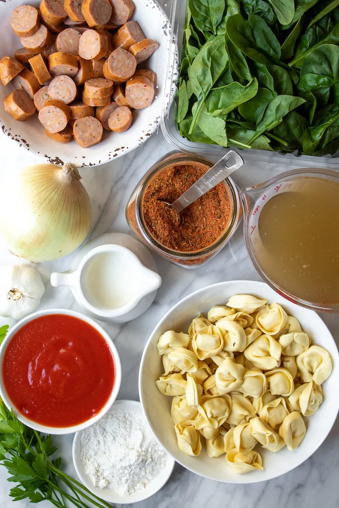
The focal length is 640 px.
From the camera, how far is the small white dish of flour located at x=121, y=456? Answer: Around 0.511 metres.
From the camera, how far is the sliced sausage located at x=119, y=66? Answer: Around 0.475 metres.
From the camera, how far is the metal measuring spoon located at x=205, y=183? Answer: Around 0.460 metres.
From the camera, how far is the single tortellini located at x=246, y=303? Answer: Around 0.487 metres.
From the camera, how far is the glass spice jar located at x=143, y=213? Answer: Around 0.478 metres.
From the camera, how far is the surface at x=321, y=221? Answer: Around 0.445 metres.
